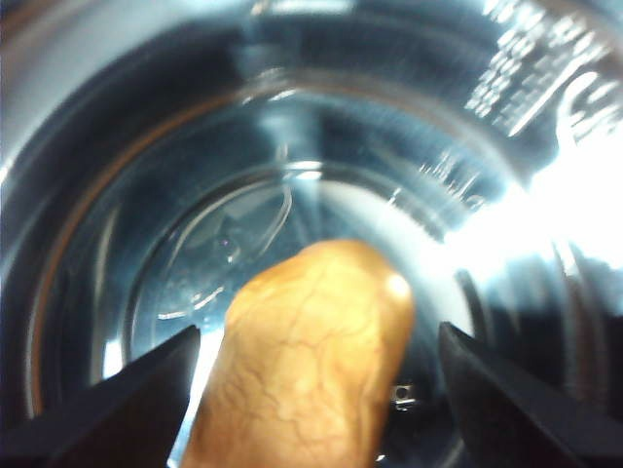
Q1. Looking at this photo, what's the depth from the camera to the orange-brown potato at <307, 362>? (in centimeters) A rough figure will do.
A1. 10 cm

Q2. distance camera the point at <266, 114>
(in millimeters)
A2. 160 mm

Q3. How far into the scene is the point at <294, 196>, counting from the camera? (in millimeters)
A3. 177 mm

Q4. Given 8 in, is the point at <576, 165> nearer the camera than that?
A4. yes

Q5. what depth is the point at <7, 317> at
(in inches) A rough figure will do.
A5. 5 in

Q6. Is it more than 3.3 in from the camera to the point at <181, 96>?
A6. yes

